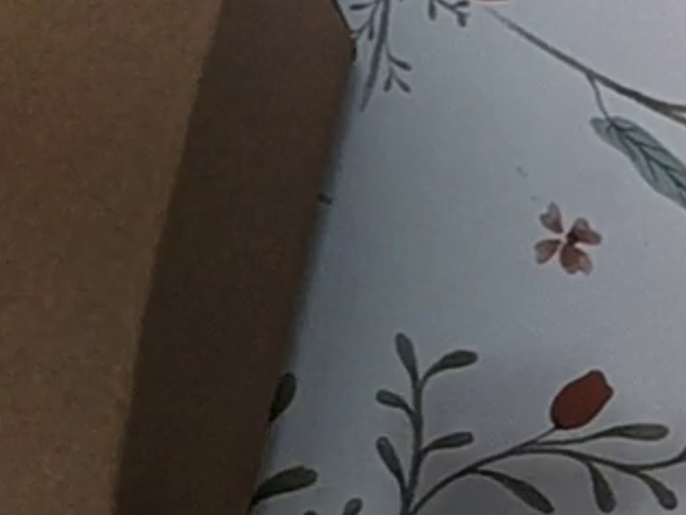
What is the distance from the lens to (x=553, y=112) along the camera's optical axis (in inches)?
4.59

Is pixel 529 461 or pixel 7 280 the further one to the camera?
pixel 529 461

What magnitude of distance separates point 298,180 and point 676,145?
0.202ft

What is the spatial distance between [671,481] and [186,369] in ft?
0.261

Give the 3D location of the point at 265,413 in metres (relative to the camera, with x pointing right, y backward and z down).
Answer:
(-0.012, -0.116, 0.025)

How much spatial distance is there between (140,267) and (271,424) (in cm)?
5.5

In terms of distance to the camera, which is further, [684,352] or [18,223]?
[684,352]

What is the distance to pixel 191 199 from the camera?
80mm

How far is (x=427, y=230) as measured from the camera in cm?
11.9

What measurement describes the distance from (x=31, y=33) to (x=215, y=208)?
30 mm

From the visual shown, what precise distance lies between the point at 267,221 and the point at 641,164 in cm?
6.1

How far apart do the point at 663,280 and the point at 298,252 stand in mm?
58

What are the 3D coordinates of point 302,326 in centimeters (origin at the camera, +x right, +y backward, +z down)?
(-0.7, -12.2, 1.1)

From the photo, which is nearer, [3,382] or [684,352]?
[3,382]

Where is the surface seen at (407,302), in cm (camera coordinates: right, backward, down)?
(1.0, -11.9, 0.7)

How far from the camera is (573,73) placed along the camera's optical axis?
0.116 meters

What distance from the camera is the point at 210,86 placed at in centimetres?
7.9

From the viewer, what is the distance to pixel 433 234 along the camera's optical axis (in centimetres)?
11.9

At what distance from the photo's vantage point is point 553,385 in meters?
0.115

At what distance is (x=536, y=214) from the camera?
0.116m

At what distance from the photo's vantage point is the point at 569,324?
115mm
